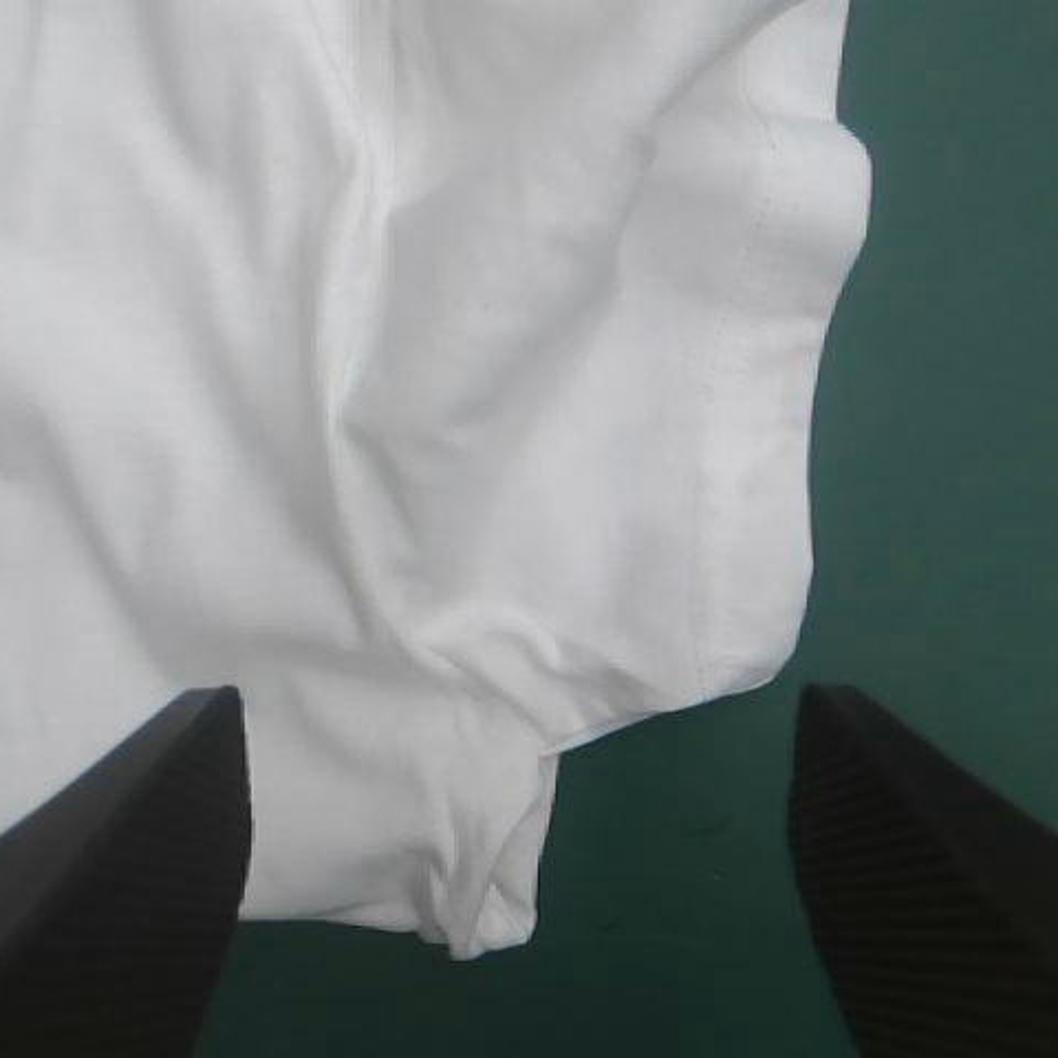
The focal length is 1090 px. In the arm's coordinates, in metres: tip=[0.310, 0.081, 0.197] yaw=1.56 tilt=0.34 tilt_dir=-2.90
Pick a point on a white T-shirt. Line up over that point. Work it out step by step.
White T-shirt: at (338, 358)
Where the gripper would land: (550, 613)
Error right in the image ≈ -0.044 m
Error up in the image ≈ 0.053 m
Image right, in the arm's axes = (cos(yaw), sin(yaw)) = (cos(1.56), sin(1.56)) = (0.011, 1.000)
Image up, in the arm's axes = (-sin(yaw), cos(yaw)) = (-1.000, 0.011)
Move = error right * image right + error up * image up = -0.044 * (0.011, 1.000) + 0.053 * (-1.000, 0.011) = (-0.053, -0.043) m
Goal = tip + move = (0.310, 0.081) + (-0.053, -0.043) = (0.257, 0.038) m
Distance to move = sqrt((-0.053)^2 + (-0.043)^2) = 0.068 m
Lined up to begin with (within 0.02 m)? 0.068 >= 0.02, so no
